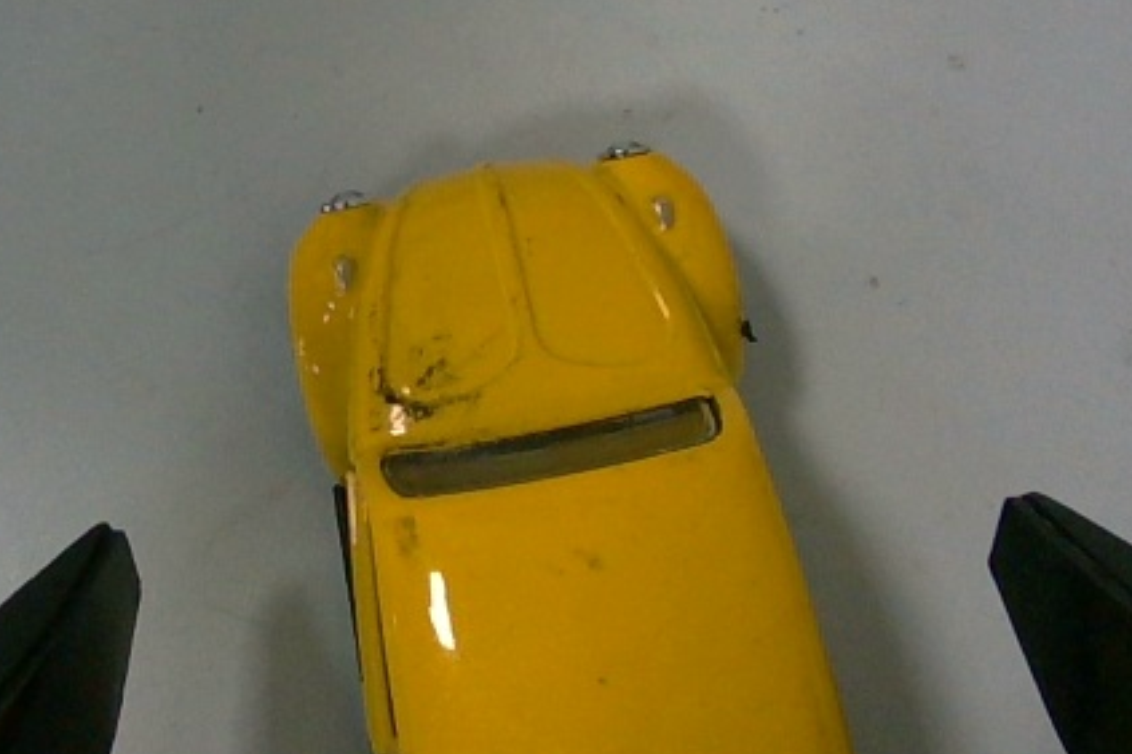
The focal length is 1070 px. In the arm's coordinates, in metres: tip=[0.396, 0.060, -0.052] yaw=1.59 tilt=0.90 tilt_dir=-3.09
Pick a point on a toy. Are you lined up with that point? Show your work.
Toy: at (579, 546)
Spot straight below the gripper: (515, 532)
Gap right in the image: about 0.005 m
Gap up in the image: about -0.003 m
Image right, in the arm's axes = (cos(yaw), sin(yaw)) = (cos(1.59), sin(1.59)) = (-0.019, 1.000)
Image up, in the arm's axes = (-sin(yaw), cos(yaw)) = (-1.000, -0.019)
Move = gap right * image right + gap up * image up = 0.005 * (-0.019, 1.000) + (-0.003) * (-1.000, -0.019) = (0.003, 0.005) m
New position = tip + move = (0.396, 0.060) + (0.003, 0.005) = (0.399, 0.065) m
Distance to move = sqrt(0.003^2 + 0.005^2) = 0.006 m
Lined up (within 0.02 m)? 0.006 < 0.02, so yes
